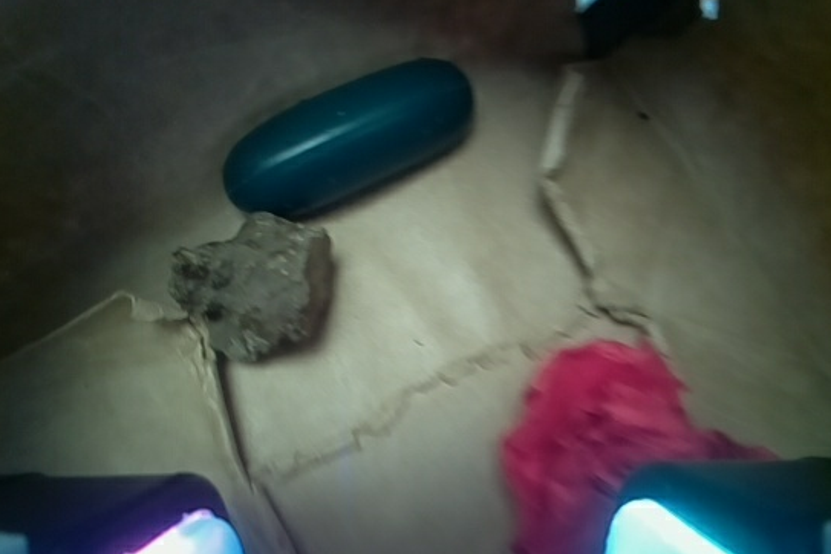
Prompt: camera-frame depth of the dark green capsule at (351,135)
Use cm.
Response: Approximately 12.9 cm.

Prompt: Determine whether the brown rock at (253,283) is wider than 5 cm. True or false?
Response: false

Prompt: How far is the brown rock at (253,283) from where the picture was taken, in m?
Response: 0.113 m or so.

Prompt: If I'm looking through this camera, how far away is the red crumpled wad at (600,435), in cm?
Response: The camera is 9.8 cm from the red crumpled wad at (600,435).

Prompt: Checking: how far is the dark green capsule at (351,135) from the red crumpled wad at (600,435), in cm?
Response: Looks like 9.4 cm.

